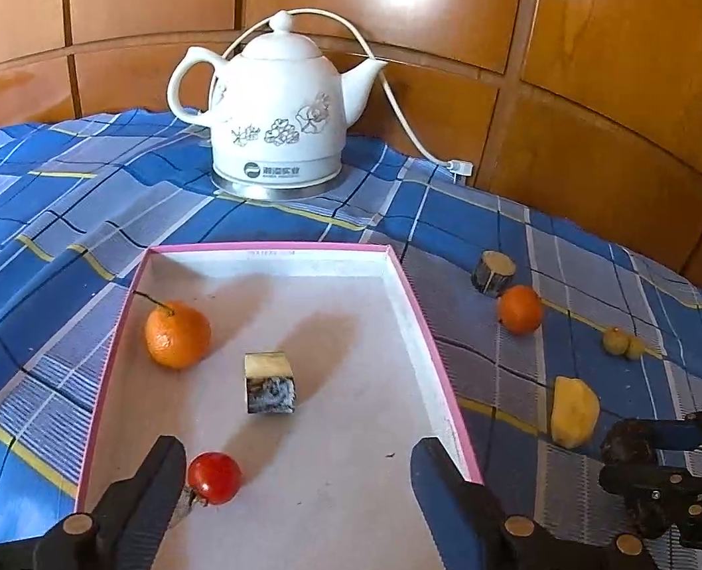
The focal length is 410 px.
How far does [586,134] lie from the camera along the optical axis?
1.530ft

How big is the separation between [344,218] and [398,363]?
0.180 m

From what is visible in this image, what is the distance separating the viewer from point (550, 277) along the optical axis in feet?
1.297

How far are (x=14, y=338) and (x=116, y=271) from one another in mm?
108

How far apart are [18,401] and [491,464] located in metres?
0.296

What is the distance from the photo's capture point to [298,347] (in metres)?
0.259

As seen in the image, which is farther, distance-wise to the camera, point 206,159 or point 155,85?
point 155,85

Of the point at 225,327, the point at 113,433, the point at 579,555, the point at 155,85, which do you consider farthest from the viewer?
the point at 155,85

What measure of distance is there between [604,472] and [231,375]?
0.226m

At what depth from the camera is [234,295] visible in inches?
11.32

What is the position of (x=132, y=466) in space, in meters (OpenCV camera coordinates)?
(-0.113, 0.093, 0.175)

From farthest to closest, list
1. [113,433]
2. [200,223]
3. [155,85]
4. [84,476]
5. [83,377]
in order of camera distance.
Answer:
[155,85]
[200,223]
[83,377]
[113,433]
[84,476]

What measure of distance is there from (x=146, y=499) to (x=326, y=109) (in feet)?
1.256

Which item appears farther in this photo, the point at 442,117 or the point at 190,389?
the point at 442,117

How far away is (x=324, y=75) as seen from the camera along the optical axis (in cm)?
37.6

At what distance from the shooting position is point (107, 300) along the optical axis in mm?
272

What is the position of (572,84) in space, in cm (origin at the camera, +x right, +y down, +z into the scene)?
(29.8, -26.9, 43.4)

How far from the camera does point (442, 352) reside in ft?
0.916

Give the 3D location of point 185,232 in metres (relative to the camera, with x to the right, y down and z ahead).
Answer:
(-0.150, -0.051, 0.351)

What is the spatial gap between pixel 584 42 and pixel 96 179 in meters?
0.619

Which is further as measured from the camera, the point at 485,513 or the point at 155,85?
the point at 155,85

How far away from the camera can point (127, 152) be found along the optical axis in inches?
19.49

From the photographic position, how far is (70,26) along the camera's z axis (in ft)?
1.718
